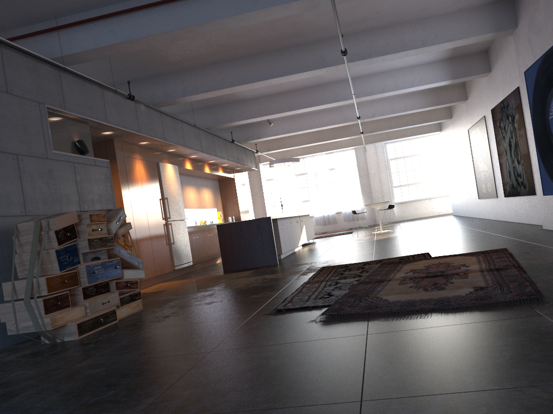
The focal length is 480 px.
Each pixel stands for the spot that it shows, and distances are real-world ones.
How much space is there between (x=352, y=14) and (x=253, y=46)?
1.84 meters

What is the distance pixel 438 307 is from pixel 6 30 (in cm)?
663

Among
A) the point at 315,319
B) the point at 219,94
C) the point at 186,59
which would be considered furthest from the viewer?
the point at 219,94

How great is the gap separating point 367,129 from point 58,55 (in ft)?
40.1

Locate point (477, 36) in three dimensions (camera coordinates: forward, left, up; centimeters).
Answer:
(823, -311, 312)

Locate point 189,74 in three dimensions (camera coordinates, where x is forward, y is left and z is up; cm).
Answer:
(911, 204, 273)

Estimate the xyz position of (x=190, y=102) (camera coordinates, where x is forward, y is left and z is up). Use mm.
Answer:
(11403, 2542, 2741)

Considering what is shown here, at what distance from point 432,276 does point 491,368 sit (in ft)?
8.94

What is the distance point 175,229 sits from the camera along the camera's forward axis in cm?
1017

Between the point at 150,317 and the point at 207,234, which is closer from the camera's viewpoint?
the point at 150,317

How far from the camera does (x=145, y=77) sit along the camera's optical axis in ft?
30.1

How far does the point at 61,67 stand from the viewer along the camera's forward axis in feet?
20.4

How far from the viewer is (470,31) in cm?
825

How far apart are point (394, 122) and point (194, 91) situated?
9612 millimetres

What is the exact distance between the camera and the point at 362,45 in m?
8.56

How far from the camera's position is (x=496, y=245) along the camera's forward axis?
7000 mm

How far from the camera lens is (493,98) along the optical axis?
36.2 feet

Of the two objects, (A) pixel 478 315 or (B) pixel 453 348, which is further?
(A) pixel 478 315

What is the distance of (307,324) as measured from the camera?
3758 mm

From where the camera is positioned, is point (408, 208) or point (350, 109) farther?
point (408, 208)

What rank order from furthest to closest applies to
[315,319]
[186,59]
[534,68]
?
[186,59]
[534,68]
[315,319]

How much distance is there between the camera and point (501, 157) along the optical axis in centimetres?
1110

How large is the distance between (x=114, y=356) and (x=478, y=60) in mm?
10291
